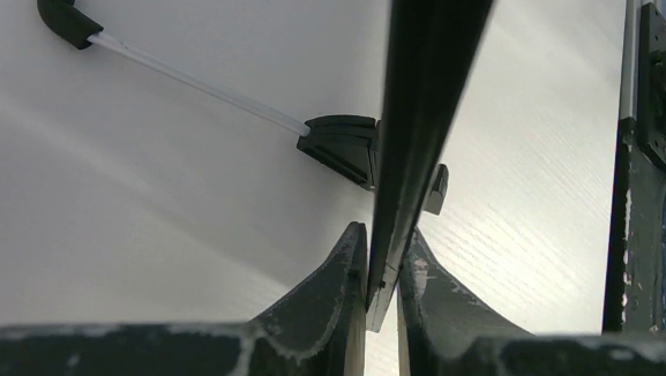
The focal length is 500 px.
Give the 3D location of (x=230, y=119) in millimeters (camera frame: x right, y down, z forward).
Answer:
(-39, -27, 196)

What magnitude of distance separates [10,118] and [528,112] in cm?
27.6

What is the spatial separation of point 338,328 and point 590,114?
361 mm

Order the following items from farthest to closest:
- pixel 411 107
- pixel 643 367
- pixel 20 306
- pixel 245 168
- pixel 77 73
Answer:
pixel 245 168
pixel 77 73
pixel 20 306
pixel 411 107
pixel 643 367

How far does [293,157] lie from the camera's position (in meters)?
0.208

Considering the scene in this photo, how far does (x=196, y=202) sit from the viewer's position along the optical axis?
182mm

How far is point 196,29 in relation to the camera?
196mm

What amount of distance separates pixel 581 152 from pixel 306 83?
9.05 inches

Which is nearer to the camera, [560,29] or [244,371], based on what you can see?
[244,371]

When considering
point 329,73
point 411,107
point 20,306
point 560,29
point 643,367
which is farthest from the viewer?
point 560,29

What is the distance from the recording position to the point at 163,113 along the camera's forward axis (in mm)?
182

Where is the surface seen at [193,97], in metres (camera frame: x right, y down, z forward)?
(-0.051, -0.034, 0.189)

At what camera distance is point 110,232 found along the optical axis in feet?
0.540

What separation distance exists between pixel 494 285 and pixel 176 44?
192 millimetres

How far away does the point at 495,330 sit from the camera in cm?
7.6

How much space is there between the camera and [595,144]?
0.360 metres

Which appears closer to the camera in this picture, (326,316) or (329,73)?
(326,316)

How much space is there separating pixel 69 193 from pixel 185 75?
0.057m

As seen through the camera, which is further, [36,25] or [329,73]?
[329,73]

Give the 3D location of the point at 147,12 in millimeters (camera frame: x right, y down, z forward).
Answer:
(-67, -64, 187)

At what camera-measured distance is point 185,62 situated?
191mm

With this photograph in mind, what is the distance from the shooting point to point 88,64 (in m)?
0.172

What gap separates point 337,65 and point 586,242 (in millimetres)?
213
